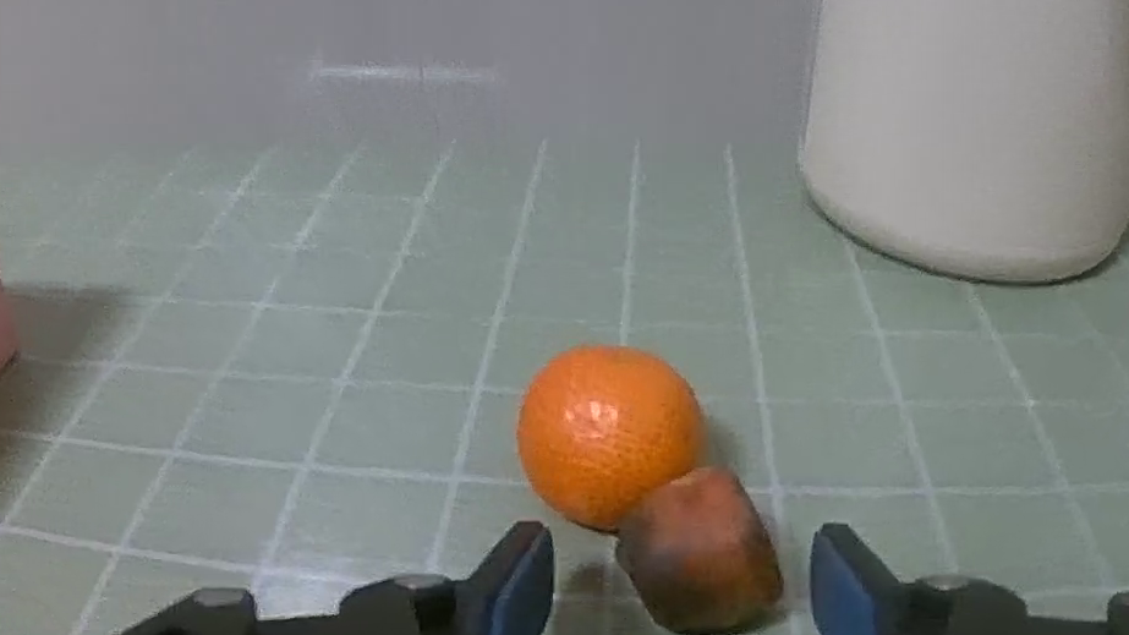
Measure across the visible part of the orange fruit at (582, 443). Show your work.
True size ≈ 3.7 cm
Endpoints: (531, 483), (677, 372)
Size in the image = √((677 − 531)² + (483 − 372)²) = 183 px
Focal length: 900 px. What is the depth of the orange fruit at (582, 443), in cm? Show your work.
Depth = focal length × true size / size in the image = 900 × 3.7 / 183 = 18.2 cm
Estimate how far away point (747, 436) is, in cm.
21.6
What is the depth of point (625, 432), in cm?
17.0
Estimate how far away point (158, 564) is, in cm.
16.2
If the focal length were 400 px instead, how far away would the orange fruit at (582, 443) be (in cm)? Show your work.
Depth = focal length × true size / size in the image = 400 × 3.7 / 183 = 8.1 cm
